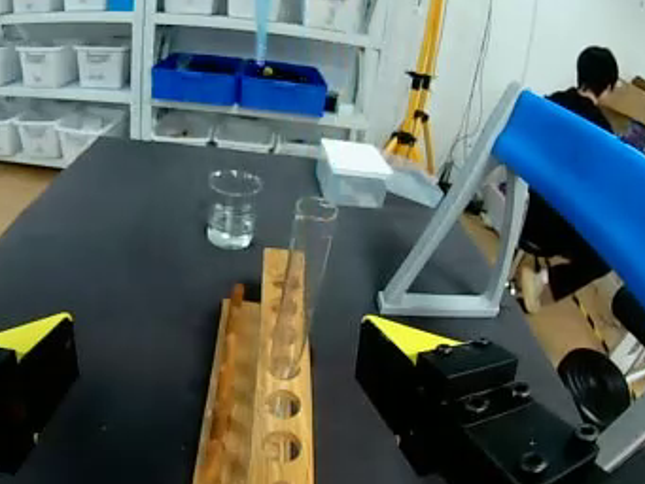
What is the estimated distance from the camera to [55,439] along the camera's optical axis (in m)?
0.229

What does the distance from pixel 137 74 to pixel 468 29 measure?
6.690 feet

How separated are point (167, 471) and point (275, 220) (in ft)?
1.277

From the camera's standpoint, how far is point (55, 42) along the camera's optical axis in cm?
179.1

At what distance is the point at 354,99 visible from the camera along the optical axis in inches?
93.17

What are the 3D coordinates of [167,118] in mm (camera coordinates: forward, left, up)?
(2017, 850, 686)

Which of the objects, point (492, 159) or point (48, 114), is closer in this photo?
point (492, 159)

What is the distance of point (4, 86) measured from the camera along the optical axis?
5.053 ft

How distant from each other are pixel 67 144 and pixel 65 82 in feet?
1.170

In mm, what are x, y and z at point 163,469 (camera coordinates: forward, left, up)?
(245, 103, -174)

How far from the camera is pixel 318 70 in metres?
2.279

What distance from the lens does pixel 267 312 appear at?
0.293 meters

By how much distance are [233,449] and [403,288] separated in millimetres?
251

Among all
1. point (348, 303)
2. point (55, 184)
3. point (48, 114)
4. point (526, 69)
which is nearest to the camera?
point (348, 303)

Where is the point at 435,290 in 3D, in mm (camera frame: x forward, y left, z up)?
(506, -150, -65)

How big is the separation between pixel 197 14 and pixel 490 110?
2026 millimetres

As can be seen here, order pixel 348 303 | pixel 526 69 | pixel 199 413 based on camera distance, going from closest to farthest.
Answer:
pixel 199 413 < pixel 348 303 < pixel 526 69

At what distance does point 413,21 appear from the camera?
212.3cm

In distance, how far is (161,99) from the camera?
1.716 metres

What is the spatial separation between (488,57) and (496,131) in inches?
97.18

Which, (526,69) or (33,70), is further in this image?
(526,69)

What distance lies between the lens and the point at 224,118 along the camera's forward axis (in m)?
2.103

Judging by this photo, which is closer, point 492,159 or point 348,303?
point 492,159
